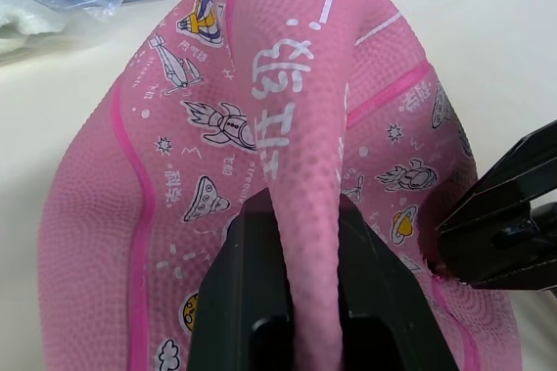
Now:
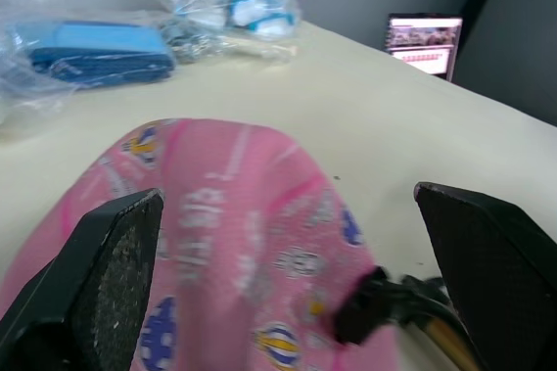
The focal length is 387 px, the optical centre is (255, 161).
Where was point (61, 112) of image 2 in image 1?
[118, 20]
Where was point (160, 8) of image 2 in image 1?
out of view
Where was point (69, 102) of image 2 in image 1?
[127, 10]
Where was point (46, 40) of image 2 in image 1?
out of view
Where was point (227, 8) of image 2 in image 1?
out of view
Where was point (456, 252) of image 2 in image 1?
on the gripper
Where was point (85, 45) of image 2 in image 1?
out of view
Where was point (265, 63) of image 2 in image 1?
out of view
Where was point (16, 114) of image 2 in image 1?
[73, 23]
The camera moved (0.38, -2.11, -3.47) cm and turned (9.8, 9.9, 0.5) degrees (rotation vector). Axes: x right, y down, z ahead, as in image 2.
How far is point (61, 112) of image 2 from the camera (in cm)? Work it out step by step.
Same point in image 1: (118, 20)
Lens distortion: small
Corrected for the turn = (118, 20) rotated by (-9.8, -9.9, -0.5) degrees = (45, 85)
Parallax in y = 85 - 112 = -27 px
Pixels from centre = 85 - 161 = -76 px
Depth = (focal length * move down - pixels from centre * move ahead) / parallax = (387 * (-2.11) - (-76) * (-3.47)) / (-27) = (-816.57 - 263.72) / (-27) = -1080.29 / (-27) = 40.0 cm
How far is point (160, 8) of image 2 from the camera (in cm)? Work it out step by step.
Same point in image 1: out of view, so can't triangulate
Depth by eye ~ 64.9 cm
